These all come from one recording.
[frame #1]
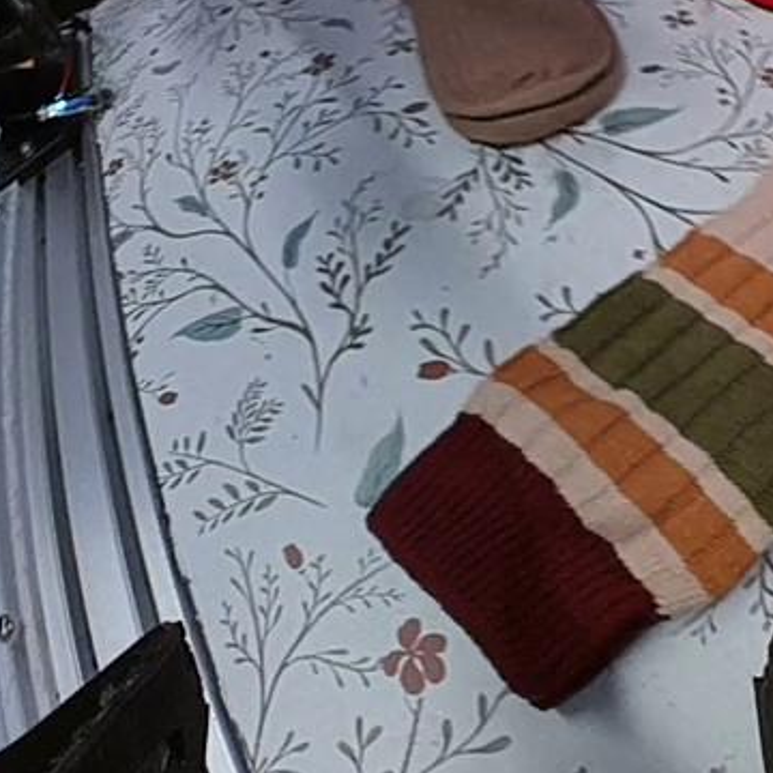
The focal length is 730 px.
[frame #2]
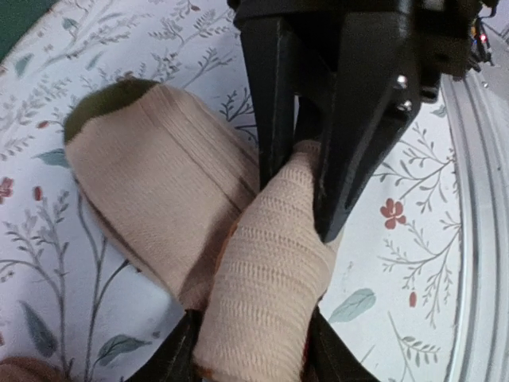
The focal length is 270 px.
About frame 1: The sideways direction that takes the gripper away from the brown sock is left.
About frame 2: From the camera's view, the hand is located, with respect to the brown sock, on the right.
